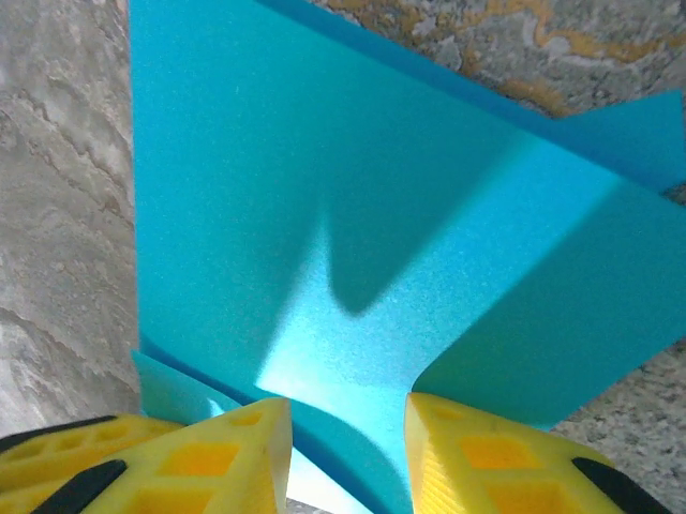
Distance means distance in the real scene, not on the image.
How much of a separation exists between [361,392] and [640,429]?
54 mm

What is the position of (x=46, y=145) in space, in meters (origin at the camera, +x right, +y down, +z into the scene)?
(-0.121, -0.046, 0.168)

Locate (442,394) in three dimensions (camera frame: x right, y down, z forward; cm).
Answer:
(2.0, 2.8, 8.6)

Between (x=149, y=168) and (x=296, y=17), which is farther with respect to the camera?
(x=149, y=168)

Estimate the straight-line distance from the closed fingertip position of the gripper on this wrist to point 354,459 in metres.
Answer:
0.023

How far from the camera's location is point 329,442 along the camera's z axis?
11.2cm

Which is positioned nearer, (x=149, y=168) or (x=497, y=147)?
(x=497, y=147)

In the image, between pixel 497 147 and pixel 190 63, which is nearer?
pixel 497 147

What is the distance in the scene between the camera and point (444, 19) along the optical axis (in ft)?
0.232

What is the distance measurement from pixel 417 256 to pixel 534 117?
0.098 feet

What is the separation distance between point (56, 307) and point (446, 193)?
0.220 metres

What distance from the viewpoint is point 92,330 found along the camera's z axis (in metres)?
0.193

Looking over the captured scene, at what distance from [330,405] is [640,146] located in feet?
0.278

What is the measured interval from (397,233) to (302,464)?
0.082 meters

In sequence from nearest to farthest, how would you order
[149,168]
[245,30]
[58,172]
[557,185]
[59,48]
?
[557,185]
[245,30]
[149,168]
[59,48]
[58,172]

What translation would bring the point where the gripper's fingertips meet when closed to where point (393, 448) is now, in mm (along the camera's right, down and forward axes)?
(11, 10, 6)

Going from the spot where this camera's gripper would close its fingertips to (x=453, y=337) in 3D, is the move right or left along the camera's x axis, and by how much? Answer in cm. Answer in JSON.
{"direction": "right", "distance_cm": 2.0}

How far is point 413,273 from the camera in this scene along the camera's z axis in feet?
0.260

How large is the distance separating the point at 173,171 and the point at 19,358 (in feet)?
0.821

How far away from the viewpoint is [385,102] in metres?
0.073

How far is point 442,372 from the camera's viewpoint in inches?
3.30

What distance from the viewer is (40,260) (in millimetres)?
207

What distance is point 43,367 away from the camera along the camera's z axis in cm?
25.2

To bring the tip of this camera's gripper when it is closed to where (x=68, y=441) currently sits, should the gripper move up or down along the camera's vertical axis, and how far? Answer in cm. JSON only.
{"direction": "down", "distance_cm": 2.7}

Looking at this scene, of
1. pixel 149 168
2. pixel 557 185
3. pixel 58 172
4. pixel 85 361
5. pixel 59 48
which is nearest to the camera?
pixel 557 185

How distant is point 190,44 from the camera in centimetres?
9.5

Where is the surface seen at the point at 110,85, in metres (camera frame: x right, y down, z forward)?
(-0.074, -0.055, 0.131)
